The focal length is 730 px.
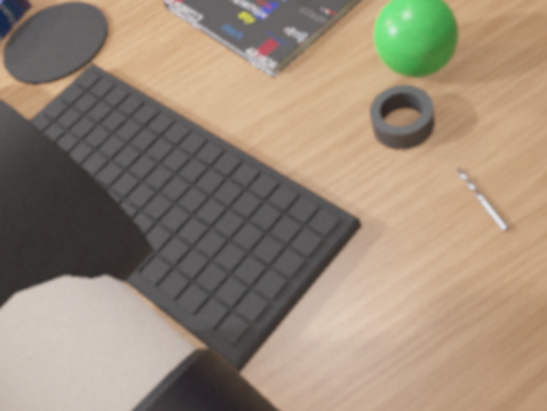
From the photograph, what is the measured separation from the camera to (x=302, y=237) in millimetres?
494

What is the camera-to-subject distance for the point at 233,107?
0.599 metres

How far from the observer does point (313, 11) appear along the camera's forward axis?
62.3 centimetres

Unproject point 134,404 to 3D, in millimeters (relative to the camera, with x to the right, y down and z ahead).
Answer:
(-37, 53, 197)

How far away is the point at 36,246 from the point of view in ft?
0.668

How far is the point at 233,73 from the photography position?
0.620m

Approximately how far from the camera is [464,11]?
1.948 ft

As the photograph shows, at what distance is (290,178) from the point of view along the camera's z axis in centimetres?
52.9

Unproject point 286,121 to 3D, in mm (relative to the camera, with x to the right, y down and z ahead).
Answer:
(11, -66, 576)

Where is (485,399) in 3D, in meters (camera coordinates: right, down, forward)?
(0.125, 0.114, 0.422)

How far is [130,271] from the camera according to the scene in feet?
0.767

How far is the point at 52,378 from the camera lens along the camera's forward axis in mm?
197
